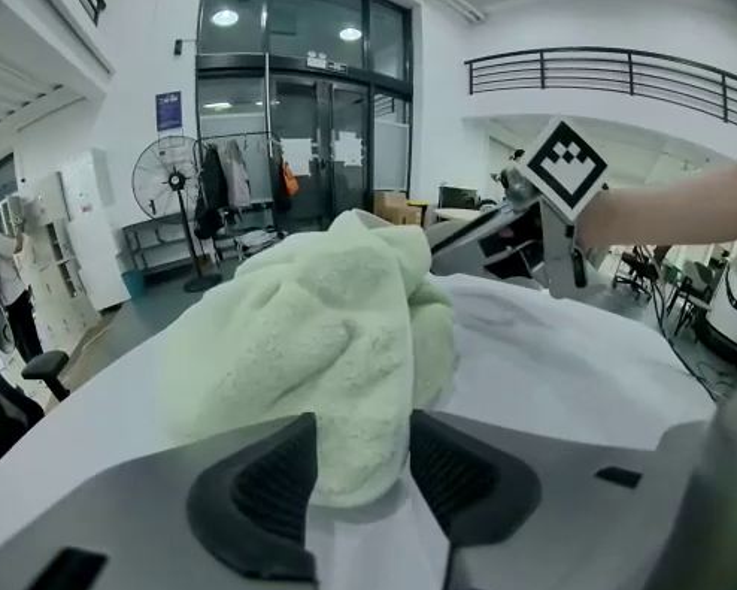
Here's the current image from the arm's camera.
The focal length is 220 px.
**The spot at (x=296, y=136) is how far from the camera? Answer in a sentence.**
I'd estimate 2.74 m.

**From this vantage point, how far off is the spot at (x=330, y=177)? Tell me briefly.**
Approximately 3.26 m.

**I'm wondering how far the spot at (x=563, y=339) is from the spot at (x=305, y=226). Answer in a sentence.**
It's about 3.55 m.

**Guess how far the spot at (x=305, y=226) is from the lens. Tell me briefly.**
Roughly 3.35 m from the viewpoint.

**Say how far the spot at (x=296, y=136) is from the spot at (x=330, y=177). Answer in a sentence.**
My estimate is 0.79 m.

